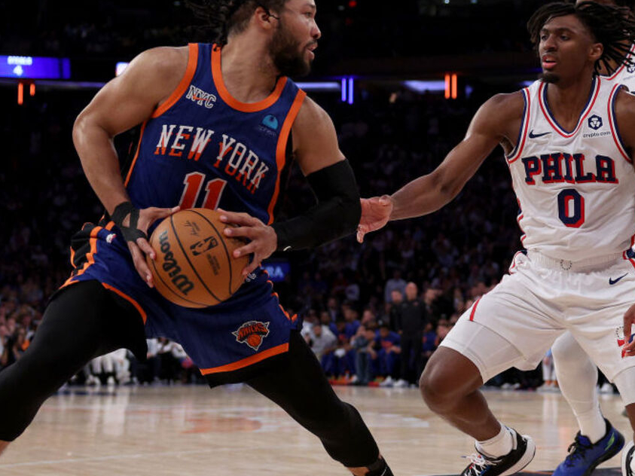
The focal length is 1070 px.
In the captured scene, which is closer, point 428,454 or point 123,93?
point 123,93

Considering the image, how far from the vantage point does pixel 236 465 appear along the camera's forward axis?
624 centimetres

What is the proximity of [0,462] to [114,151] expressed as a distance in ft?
11.4

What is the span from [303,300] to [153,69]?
19.8 metres

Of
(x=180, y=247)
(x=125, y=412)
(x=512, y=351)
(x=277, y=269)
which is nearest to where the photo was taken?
(x=180, y=247)

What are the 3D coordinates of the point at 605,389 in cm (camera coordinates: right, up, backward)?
(412, -216, -1525)

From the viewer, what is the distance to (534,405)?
39.2 feet

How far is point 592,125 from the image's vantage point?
4176 mm

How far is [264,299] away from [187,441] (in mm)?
4281

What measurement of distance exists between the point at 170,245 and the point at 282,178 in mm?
624

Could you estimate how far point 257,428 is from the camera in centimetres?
888

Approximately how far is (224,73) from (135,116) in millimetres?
341

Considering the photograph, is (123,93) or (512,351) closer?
(123,93)

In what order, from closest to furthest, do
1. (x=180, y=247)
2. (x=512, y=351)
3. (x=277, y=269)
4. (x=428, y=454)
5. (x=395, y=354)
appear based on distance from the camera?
(x=180, y=247)
(x=512, y=351)
(x=428, y=454)
(x=395, y=354)
(x=277, y=269)

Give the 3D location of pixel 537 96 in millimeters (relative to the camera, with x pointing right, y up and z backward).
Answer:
(900, 581, -4371)

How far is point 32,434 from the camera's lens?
8171 mm

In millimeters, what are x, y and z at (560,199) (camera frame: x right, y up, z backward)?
(966, 152, -4257)

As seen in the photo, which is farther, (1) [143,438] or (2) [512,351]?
(1) [143,438]

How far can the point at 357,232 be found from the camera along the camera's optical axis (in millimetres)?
4320

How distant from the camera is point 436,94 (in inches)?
1129

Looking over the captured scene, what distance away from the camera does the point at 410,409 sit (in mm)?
11292

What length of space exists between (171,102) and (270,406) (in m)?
8.52

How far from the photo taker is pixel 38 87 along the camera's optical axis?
27.0m
